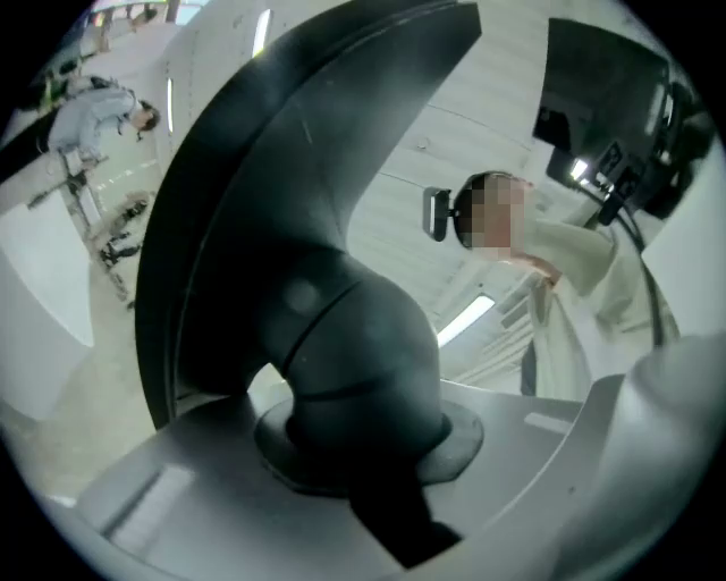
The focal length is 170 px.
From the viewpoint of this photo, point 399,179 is 1.45 m away.
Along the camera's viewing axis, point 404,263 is 2.01 m out.
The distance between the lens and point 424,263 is 1.90 m.
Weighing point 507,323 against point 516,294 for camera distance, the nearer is point 516,294.
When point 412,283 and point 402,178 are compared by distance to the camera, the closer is point 402,178.
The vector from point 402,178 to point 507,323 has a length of 2.21 m.
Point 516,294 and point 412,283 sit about 1.28 m from each other.
